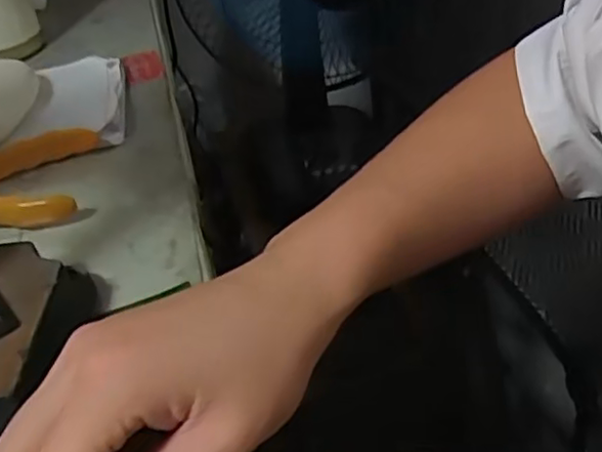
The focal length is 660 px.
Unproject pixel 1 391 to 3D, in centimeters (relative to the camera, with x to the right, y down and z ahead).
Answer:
(-11.2, 6.1, 25.2)

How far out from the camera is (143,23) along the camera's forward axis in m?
0.610

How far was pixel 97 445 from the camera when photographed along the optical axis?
0.199 meters

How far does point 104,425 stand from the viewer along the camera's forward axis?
0.200 meters

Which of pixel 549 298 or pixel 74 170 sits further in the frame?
pixel 549 298

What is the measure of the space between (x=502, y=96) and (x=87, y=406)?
9.34 inches

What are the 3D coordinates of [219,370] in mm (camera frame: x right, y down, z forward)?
(-26, 46, 212)

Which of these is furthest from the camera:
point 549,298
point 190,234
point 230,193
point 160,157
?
point 230,193

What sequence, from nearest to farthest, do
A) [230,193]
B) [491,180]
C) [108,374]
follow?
[108,374] → [491,180] → [230,193]

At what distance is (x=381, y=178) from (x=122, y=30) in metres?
0.398

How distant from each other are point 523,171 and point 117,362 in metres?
0.213

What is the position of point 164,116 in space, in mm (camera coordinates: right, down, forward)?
(-93, -75, 453)

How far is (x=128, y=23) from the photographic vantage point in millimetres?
609

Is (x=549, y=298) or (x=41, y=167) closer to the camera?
(x=41, y=167)

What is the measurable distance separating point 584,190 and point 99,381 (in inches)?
10.37

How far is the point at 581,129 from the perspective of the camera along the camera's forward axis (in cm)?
31.0

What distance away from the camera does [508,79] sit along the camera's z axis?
1.099 feet

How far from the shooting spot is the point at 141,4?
63.5 cm

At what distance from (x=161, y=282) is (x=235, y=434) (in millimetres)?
133

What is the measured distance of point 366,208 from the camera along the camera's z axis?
0.876ft

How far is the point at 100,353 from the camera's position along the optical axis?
20.9 centimetres

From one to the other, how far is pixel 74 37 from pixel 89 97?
0.137 meters

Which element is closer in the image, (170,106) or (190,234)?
(190,234)
